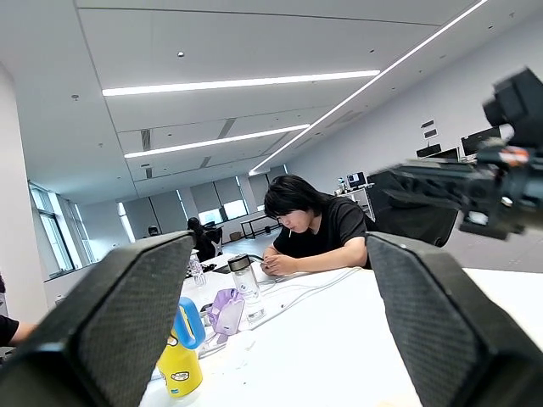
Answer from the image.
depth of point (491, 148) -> 17.0 centimetres.
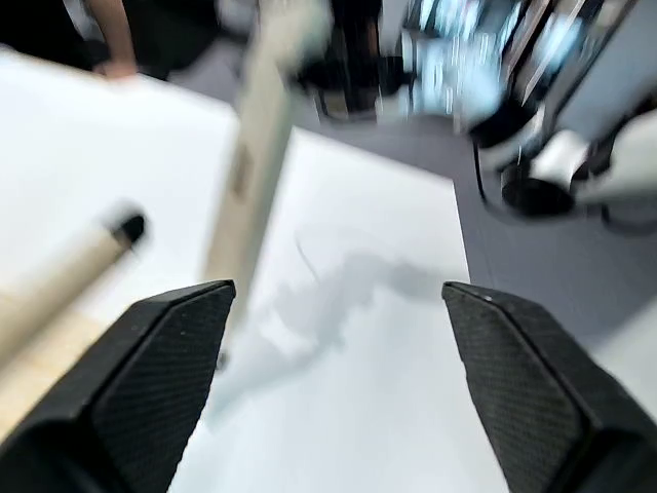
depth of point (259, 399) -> 24.4 centimetres.
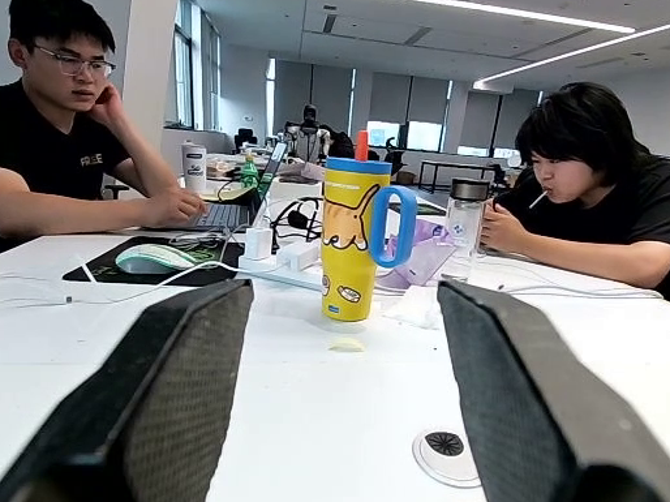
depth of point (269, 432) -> 31.2 centimetres.
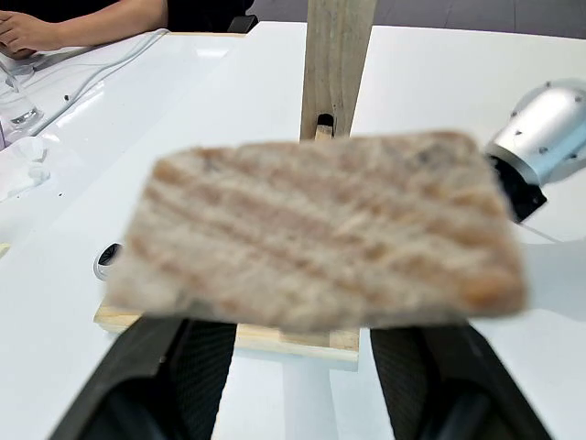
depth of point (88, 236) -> 29.8 centimetres.
